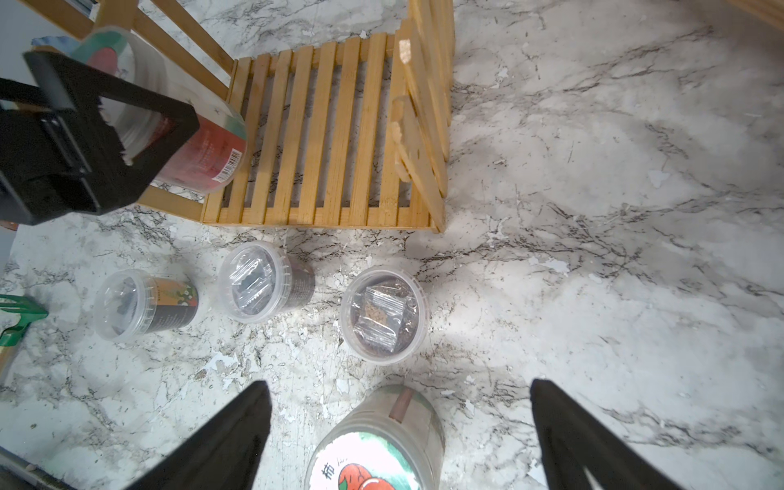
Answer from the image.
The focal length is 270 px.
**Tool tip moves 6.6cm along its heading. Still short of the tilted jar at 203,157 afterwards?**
yes

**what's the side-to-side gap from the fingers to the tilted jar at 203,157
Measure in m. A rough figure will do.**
left 0.15m

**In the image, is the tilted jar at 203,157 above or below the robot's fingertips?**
above

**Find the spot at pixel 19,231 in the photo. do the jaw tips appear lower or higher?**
lower

